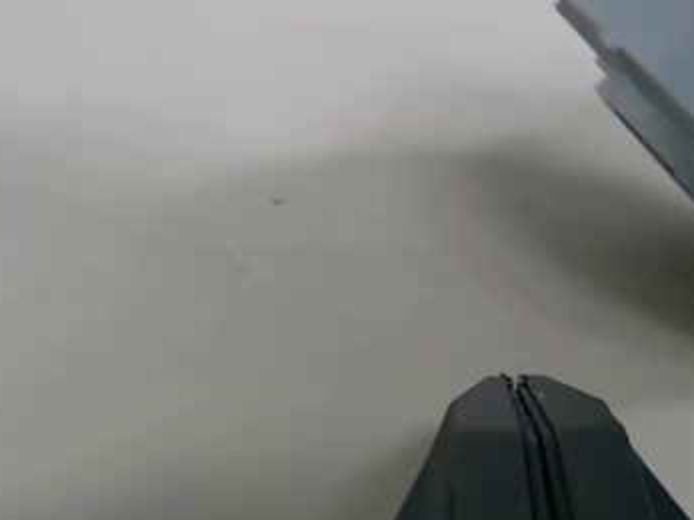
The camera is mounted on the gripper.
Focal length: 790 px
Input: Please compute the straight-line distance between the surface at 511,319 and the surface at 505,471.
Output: 0.078 m
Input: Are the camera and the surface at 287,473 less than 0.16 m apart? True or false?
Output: True
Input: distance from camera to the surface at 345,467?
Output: 0.111 m
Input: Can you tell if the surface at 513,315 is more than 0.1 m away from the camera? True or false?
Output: True
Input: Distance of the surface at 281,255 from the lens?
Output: 0.155 m
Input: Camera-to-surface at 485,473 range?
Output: 0.068 m
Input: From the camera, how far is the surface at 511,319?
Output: 0.144 m
